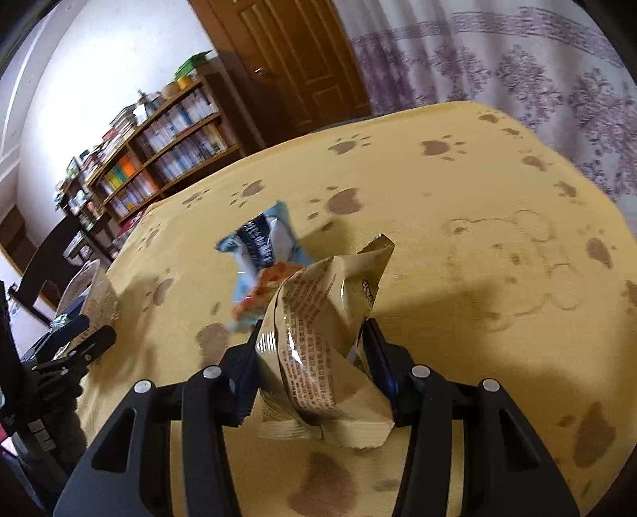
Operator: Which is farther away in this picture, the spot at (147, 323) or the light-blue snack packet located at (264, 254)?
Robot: That's the spot at (147, 323).
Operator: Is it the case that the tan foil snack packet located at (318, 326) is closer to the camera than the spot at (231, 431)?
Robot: Yes.
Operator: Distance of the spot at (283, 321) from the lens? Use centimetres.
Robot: It's about 8.1 cm away.
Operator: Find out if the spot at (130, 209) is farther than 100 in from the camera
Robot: No.
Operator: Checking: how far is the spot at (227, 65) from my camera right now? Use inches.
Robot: The depth is 43.8 in.
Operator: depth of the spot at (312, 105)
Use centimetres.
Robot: Roughly 135.6 cm.
